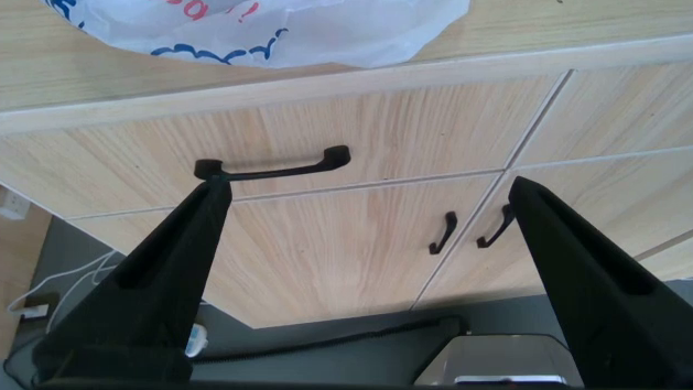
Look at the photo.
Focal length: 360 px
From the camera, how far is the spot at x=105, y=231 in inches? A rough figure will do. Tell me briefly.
It's roughly 15 inches from the lens.
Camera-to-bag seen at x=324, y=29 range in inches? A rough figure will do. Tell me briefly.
Approximately 8 inches.
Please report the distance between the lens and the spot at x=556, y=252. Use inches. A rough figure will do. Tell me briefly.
4 inches or so.
